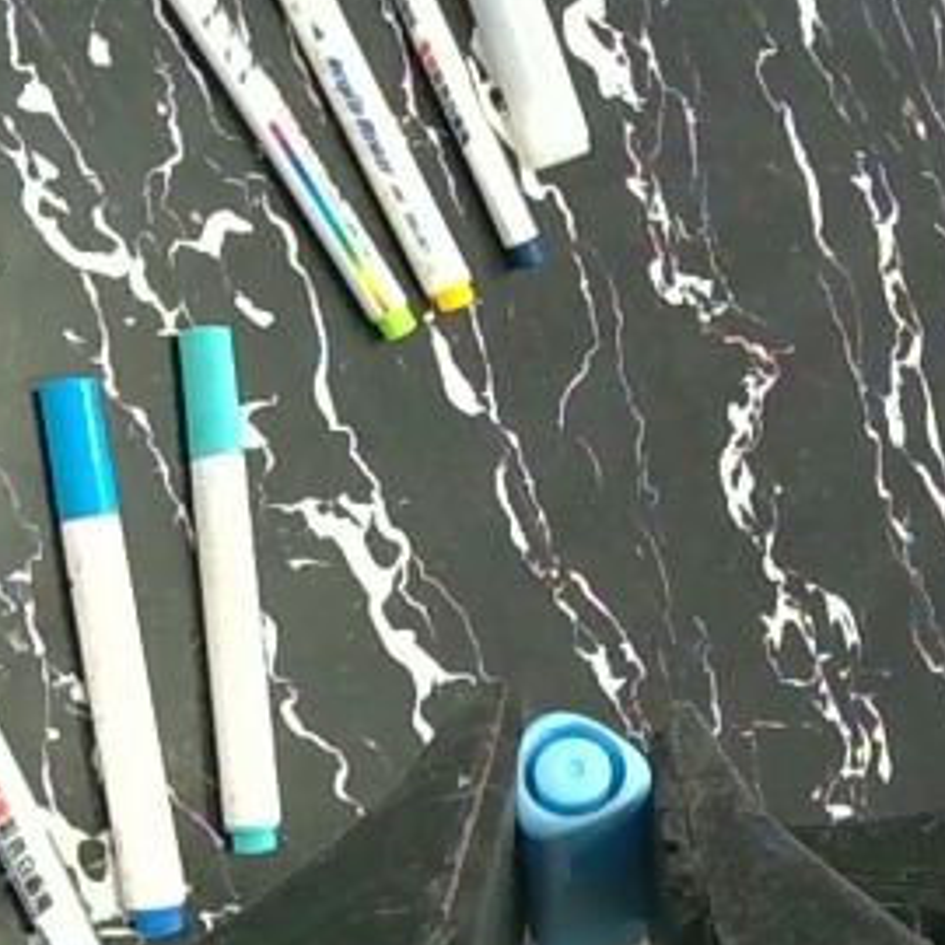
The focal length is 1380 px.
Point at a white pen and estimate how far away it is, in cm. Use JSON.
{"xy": [435, 50], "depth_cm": 37.3}
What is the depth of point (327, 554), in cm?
34.6
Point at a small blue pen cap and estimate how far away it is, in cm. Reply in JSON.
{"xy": [78, 446], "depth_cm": 29.2}
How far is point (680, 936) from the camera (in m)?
0.08
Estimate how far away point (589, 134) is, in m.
0.43
